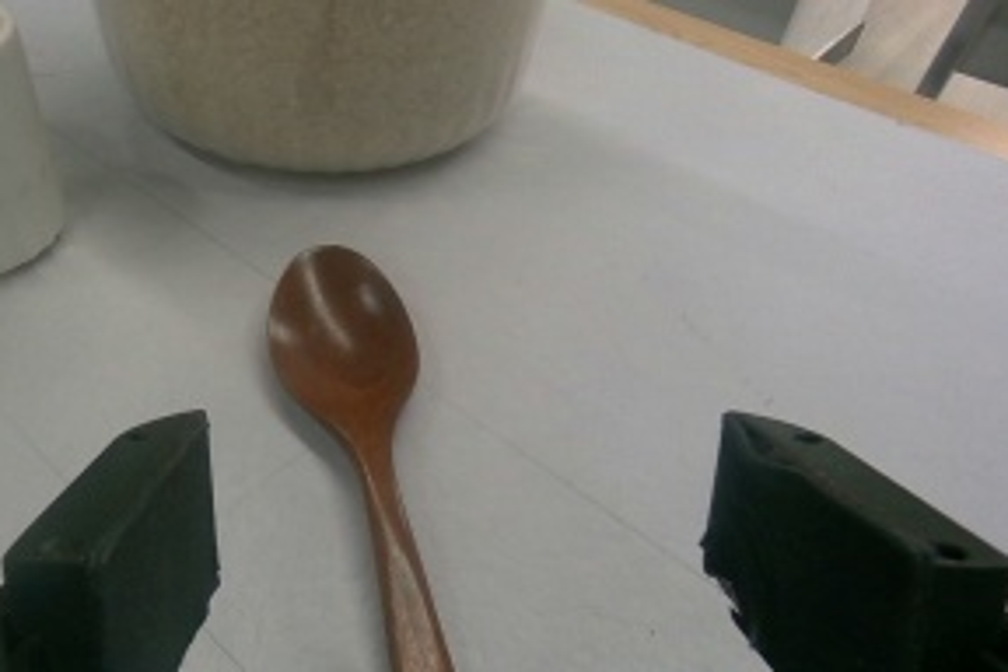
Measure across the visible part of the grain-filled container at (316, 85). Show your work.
Physical size ≈ 14.4 cm
Opposite edges: (127, 85), (512, 85)
Size in pixels = 512 - 127 = 385 px
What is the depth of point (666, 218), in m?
0.291
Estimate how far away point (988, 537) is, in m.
0.199
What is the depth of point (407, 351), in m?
0.213
